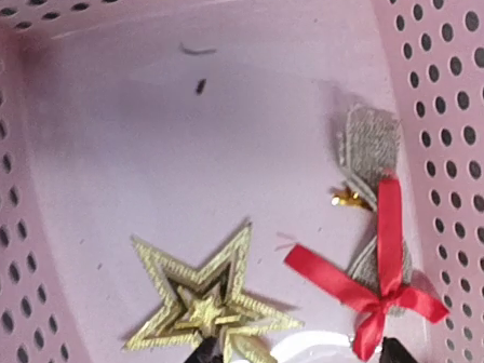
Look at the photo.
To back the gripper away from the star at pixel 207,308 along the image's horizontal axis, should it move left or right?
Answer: right
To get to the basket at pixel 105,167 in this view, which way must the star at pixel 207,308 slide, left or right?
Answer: left
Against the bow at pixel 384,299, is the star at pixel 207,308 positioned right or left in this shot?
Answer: left
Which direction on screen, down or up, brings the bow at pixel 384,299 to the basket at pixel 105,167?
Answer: up
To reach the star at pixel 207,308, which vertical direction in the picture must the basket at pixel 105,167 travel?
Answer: down
